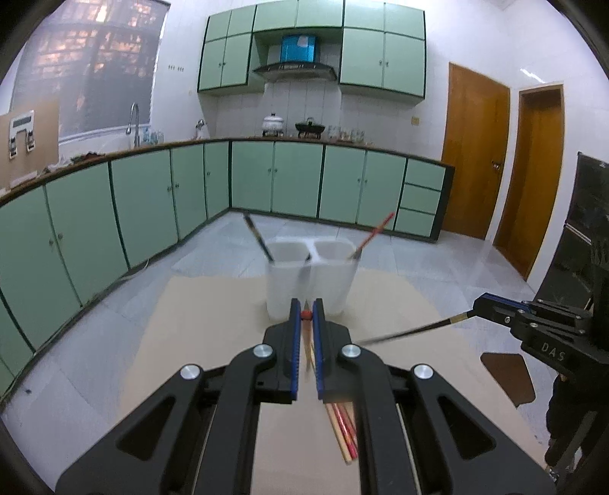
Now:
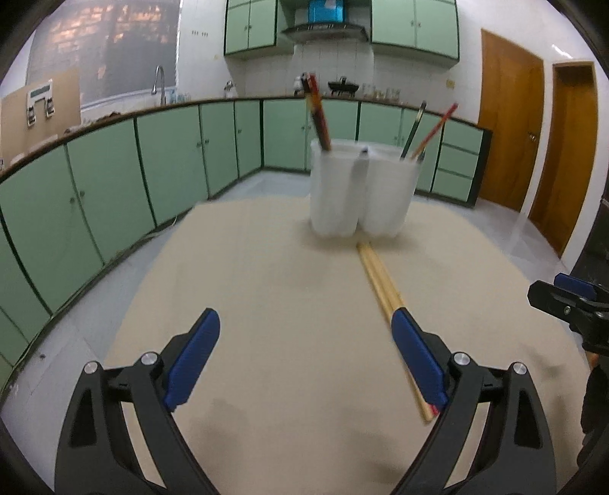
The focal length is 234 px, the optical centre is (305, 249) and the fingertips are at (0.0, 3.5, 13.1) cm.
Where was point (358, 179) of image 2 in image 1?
[301, 280]
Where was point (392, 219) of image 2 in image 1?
[336, 301]
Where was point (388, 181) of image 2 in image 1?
[329, 278]
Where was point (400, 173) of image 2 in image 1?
[339, 271]
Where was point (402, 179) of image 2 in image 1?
[341, 275]
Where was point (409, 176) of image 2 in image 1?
[348, 272]
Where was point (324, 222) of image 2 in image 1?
[275, 311]
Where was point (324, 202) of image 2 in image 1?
[275, 297]
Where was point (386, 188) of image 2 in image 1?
[326, 283]
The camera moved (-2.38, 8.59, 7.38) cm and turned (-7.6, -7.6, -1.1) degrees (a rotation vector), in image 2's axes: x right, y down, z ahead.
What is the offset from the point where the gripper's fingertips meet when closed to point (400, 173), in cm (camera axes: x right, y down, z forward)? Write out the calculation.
Same point in image 1: (339, 271)
Lens distortion: too large to triangulate
Estimated depth ≈ 27.0 cm
Right of the camera ≈ 12.1 cm
Down from the camera ≈ -9.7 cm
From the fingertips = (right, down, depth) − fingertips = (12.1, -9.7, 27.0) − (0.0, 3.5, 13.1) = (12.1, -13.2, 13.9) cm
If I closed now, would that point be between the fingertips? no
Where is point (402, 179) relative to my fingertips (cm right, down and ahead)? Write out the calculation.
Same point in image 1: (341, 275)
Lens distortion: too large to triangulate
Estimated depth ≈ 27.7 cm
Right of the camera ≈ 12.5 cm
Down from the camera ≈ -9.1 cm
From the fingertips = (right, down, depth) − fingertips = (12.5, -9.1, 27.7) − (0.0, 3.5, 13.1) = (12.5, -12.6, 14.6) cm
If I closed now, would that point be between the fingertips? no
